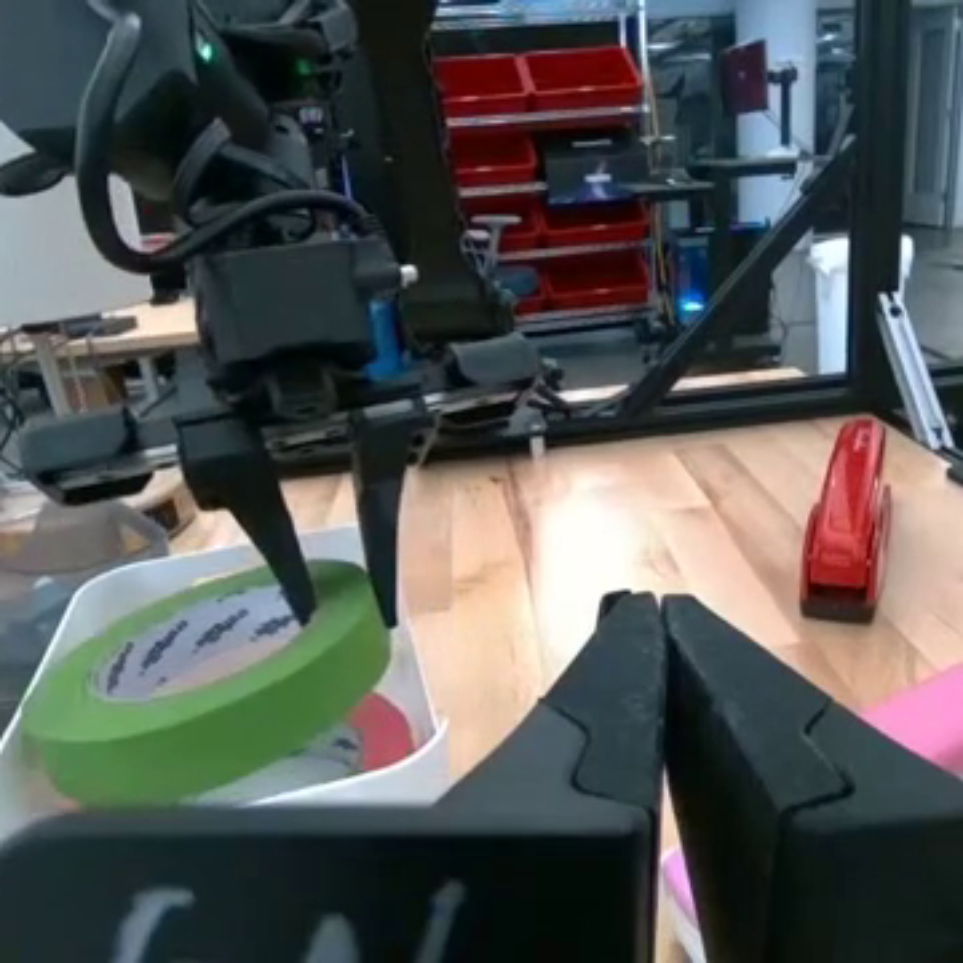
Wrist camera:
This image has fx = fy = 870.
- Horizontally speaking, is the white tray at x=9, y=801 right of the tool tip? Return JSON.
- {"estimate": false}
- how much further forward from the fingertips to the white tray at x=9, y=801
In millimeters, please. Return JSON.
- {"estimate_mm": 114}
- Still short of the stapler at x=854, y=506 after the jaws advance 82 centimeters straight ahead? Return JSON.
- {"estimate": false}
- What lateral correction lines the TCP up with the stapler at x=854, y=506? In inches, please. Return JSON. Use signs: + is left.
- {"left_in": -5.5}
